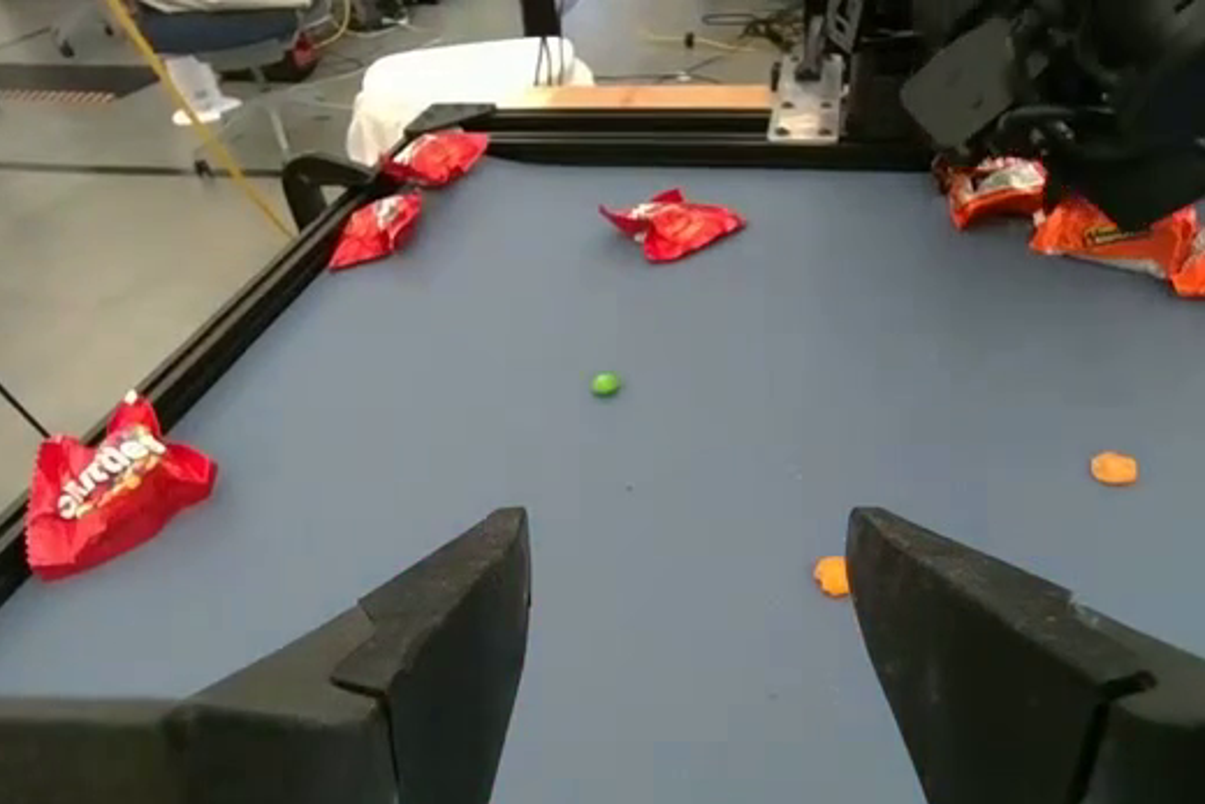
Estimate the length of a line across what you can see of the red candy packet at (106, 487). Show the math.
True span ≈ 5.2 cm
Opposite edges: (83, 443), (138, 545)
Span in pixels = √((138 - 83)² + (545 - 443)²) = 116 px
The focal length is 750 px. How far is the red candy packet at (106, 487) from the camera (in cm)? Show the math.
Distance = focal length × true span / span in pixels = 750 × 5.2 / 116 = 33.6 cm
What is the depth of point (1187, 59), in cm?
25.9
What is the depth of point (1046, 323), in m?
0.392
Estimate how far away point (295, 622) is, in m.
0.297
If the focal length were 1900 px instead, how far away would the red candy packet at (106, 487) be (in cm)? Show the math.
Distance = focal length × true span / span in pixels = 1900 × 5.2 / 116 = 85.2 cm
